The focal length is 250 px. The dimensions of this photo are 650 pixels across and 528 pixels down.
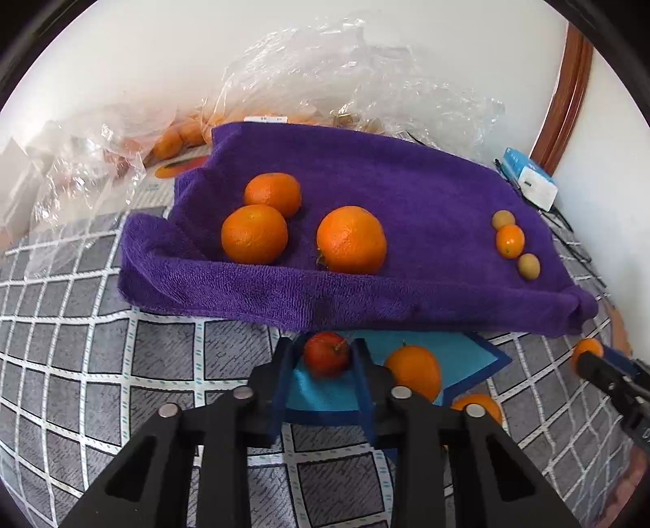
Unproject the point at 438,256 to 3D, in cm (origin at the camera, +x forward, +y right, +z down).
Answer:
(17.6, 9.0, -1.9)

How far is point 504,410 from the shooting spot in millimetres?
111

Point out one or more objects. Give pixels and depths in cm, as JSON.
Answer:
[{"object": "small red fruit", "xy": [326, 352], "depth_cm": 10.9}, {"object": "purple towel", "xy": [366, 293], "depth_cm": 11.3}]

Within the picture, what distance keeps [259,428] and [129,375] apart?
89mm

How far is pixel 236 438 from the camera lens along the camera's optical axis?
5.5cm

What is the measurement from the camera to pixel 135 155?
143mm

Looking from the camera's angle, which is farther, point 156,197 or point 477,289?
point 156,197

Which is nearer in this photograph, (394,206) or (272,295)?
(272,295)

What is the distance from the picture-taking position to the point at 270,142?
0.22 metres

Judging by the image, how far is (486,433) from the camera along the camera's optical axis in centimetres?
5.0

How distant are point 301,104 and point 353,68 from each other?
0.10 m

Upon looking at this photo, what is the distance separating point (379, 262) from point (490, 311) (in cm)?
7.8

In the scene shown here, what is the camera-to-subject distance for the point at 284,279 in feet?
0.35

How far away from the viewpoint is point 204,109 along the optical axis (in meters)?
0.24

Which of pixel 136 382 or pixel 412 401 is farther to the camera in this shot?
pixel 136 382

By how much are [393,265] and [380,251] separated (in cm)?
3.5

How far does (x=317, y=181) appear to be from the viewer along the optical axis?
0.22 m

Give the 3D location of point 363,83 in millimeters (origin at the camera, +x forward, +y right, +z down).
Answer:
(265, 60, -279)
